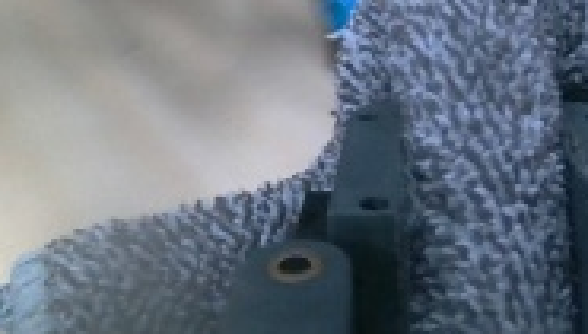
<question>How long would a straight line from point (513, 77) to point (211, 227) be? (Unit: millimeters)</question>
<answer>About 53 mm</answer>
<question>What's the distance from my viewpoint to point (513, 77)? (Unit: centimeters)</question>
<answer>About 7.6 cm</answer>
